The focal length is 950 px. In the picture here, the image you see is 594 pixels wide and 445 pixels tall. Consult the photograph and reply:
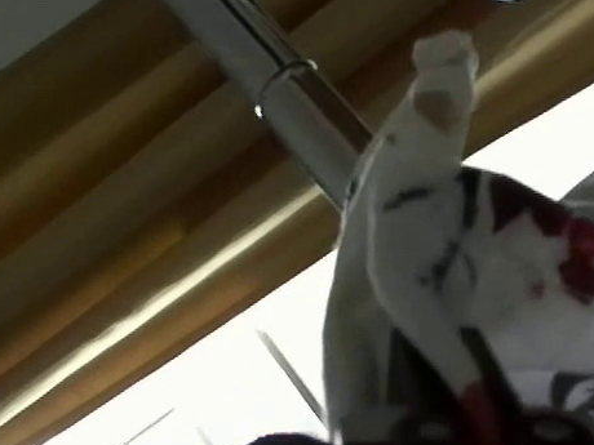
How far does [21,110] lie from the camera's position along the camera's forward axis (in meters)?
1.43

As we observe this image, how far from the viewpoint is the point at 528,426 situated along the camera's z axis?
128 mm

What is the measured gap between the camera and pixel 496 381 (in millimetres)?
137

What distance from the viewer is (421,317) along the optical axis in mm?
152

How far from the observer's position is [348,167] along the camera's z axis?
0.983 ft
